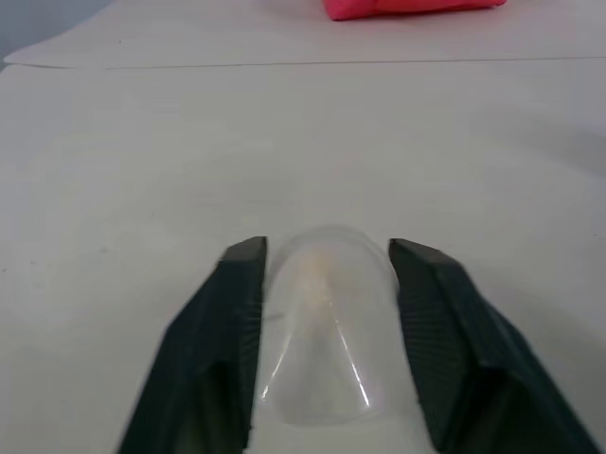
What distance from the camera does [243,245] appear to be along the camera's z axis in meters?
0.093

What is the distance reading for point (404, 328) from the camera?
3.56 inches

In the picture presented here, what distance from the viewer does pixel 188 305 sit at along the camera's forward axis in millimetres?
72

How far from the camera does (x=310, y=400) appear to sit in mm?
134

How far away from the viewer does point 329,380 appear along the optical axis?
0.459 ft

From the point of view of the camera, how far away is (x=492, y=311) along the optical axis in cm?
6.6

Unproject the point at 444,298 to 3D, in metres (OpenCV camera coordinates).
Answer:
(0.026, 0.013, 0.067)

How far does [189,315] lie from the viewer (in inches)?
2.77

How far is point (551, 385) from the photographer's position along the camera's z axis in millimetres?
62

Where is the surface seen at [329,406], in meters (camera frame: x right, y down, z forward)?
(0.010, 0.064, 0.132)

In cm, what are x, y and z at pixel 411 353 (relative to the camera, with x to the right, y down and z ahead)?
(2.5, 2.9, 8.4)

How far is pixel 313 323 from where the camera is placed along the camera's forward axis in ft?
0.512

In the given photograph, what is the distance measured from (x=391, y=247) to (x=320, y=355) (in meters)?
0.065
